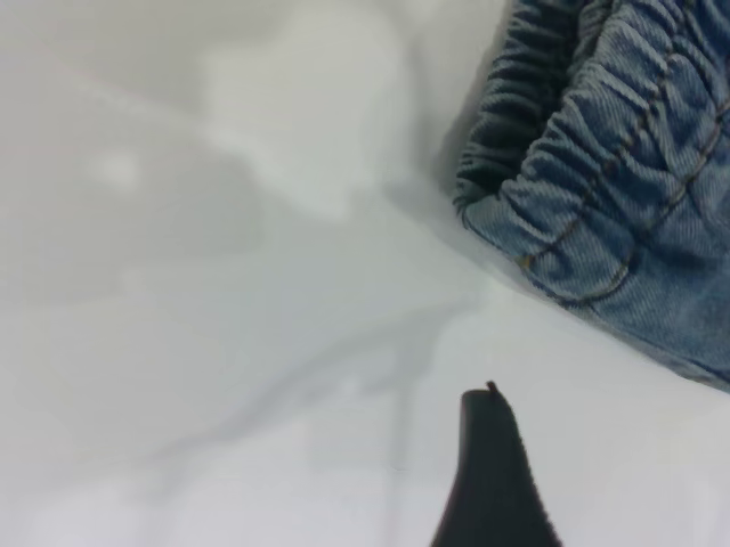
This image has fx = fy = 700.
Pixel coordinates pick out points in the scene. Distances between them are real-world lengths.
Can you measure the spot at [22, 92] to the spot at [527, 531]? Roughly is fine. 0.13 m
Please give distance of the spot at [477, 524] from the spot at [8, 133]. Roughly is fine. 0.12 m
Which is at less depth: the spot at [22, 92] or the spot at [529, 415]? the spot at [22, 92]
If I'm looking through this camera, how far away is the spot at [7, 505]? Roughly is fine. 0.16 m
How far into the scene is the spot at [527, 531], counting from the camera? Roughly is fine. 0.08 m
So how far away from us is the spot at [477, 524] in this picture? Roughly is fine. 0.09 m
